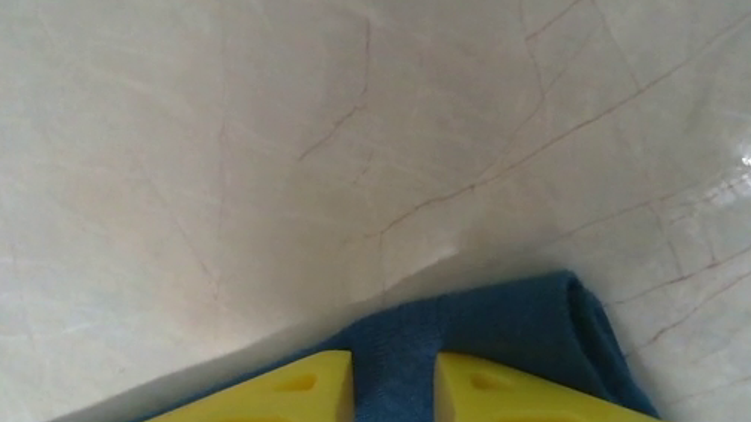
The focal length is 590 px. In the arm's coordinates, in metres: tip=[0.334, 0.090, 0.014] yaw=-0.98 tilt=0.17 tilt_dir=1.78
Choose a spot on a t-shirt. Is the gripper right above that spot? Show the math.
T-shirt: at (510, 322)
Spot straight below the gripper: (393, 375)
Error right in the image ≈ 0.018 m
Error up in the image ≈ 0.014 m
Image right, in the arm's axes = (cos(yaw), sin(yaw)) = (cos(-0.98), sin(-0.98)) = (0.557, -0.830)
Image up, in the arm's axes = (-sin(yaw), cos(yaw)) = (0.830, 0.557)
Move = error right × image right + error up × image up = 0.018 × (0.557, -0.830) + 0.014 × (0.830, 0.557) = (0.022, -0.007) m
Target = tip + move = (0.334, 0.090) + (0.022, -0.007) = (0.356, 0.083) m
Distance to move = √(0.022² + (-0.007)²) = 0.023 m
Lined up (within 0.02 m)? 0.023 ≥ 0.02, so no
